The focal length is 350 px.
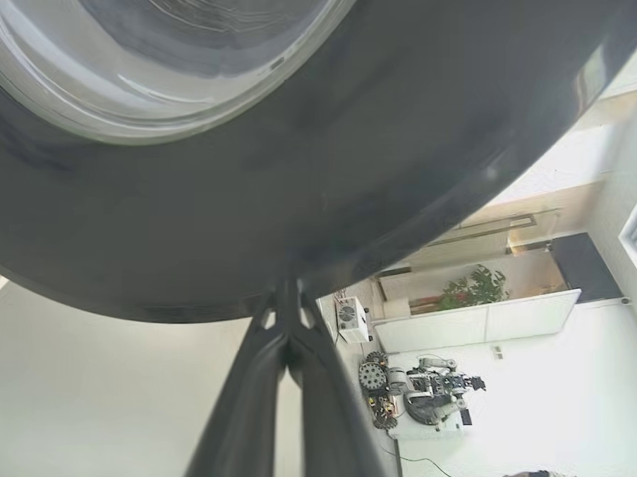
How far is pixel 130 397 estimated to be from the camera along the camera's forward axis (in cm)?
59.5

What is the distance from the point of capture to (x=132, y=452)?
0.57 meters

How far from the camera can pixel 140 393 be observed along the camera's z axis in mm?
618

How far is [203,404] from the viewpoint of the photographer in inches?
31.15

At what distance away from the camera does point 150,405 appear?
25.02 inches

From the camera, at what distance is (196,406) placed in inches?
30.04

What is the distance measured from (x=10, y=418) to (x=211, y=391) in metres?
0.48

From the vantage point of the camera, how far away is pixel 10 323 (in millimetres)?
428

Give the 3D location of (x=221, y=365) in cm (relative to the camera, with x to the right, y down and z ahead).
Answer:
(-26.6, 35.0, 91.5)

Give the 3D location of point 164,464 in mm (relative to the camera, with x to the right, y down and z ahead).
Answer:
(-299, 443, 632)

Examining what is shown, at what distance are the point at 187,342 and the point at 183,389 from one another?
10.5 cm

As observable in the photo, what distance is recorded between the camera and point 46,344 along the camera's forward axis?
0.47m

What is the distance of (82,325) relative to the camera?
21.12 inches

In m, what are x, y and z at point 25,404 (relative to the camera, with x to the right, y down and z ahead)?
(-0.404, 0.231, 0.424)
